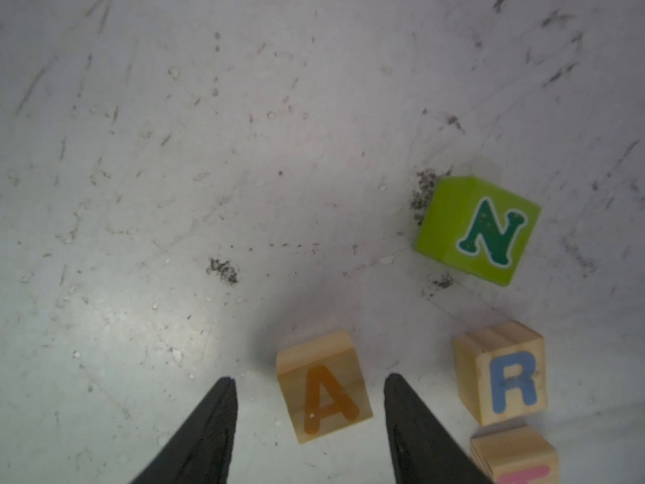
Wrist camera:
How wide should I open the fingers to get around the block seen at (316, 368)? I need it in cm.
3.0 cm.
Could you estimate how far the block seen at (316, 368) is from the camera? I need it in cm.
10.0 cm.
